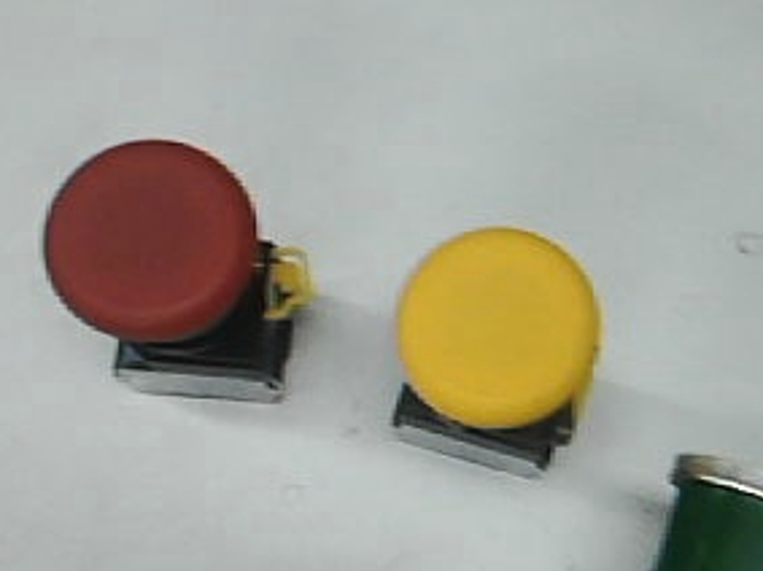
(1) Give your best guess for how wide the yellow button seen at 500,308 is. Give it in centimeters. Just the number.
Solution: 4
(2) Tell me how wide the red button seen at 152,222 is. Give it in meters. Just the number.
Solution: 0.04
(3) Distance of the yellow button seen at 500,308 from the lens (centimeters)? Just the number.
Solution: 24
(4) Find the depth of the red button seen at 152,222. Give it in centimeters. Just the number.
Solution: 24
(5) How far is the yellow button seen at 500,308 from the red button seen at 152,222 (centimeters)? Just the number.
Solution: 6
